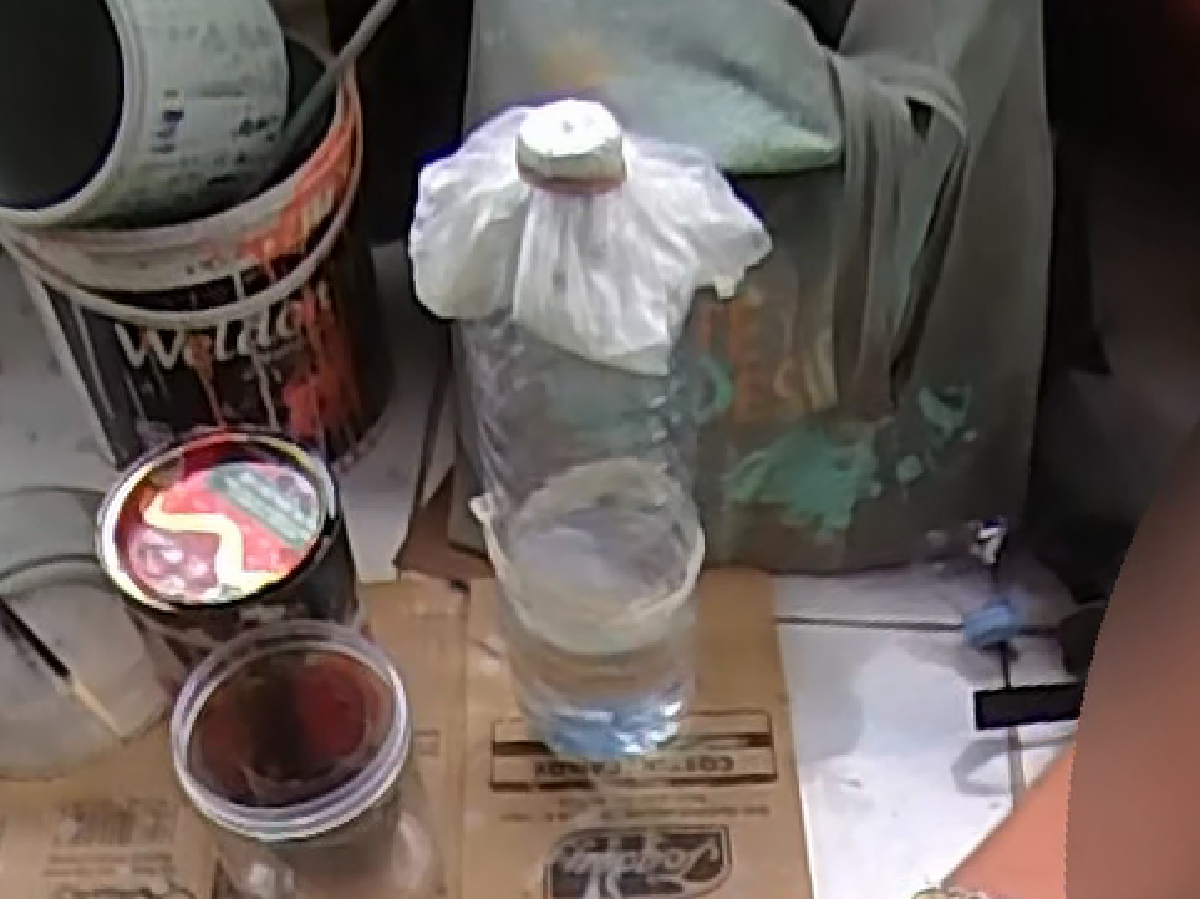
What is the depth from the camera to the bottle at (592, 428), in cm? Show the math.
Opposite edges: (666, 142), (558, 755)
Real size parallel to the image plane ~ 24.6 cm
Size in pixels = sqrt((666 - 558)**2 + (755 - 142)**2) = 622 px
Focal length ~ 1510 px
Distance = focal length * real size / size in pixels = 1510 * 24.6 / 622 = 59.7 cm
